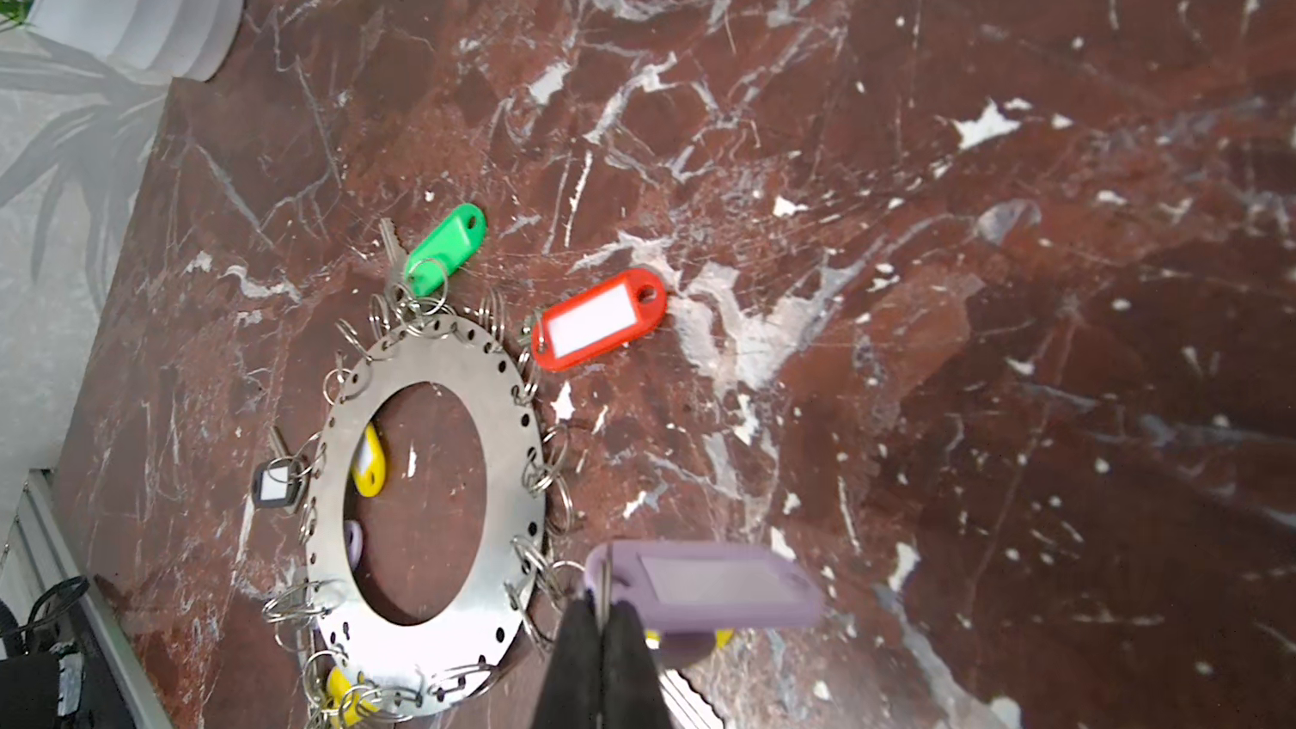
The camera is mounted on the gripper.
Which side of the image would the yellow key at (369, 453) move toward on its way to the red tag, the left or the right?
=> right
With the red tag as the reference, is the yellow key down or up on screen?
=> down
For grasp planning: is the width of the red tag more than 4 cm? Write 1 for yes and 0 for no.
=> 0
